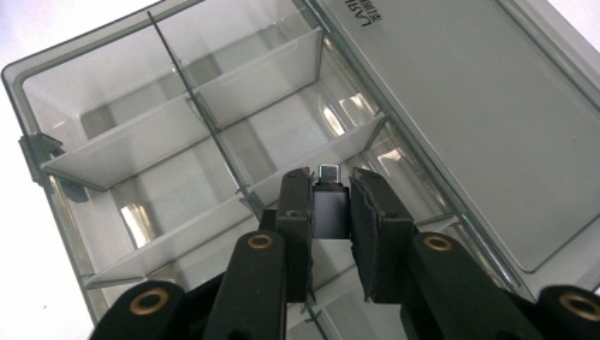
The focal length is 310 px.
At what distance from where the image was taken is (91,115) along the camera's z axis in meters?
0.17

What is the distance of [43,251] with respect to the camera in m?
0.15

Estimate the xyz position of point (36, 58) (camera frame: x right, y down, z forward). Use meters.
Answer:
(-0.113, -0.048, 0.131)

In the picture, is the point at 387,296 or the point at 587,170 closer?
the point at 387,296

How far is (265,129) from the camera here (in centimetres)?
16.5

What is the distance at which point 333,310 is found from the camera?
14.1cm

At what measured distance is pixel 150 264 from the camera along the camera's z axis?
130 millimetres

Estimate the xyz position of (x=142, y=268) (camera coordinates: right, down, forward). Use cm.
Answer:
(-6.6, 4.1, 12.8)

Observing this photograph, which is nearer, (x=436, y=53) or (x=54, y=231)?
(x=54, y=231)

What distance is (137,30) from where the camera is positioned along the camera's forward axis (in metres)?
0.14

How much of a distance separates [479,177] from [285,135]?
102 mm

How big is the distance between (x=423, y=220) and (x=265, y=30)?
0.456 ft

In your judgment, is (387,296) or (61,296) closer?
(387,296)

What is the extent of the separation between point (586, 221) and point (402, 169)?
0.302ft

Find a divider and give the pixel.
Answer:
(312, 165)

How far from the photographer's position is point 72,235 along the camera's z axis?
112 millimetres

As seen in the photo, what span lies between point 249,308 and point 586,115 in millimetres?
208

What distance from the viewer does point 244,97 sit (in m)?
0.15
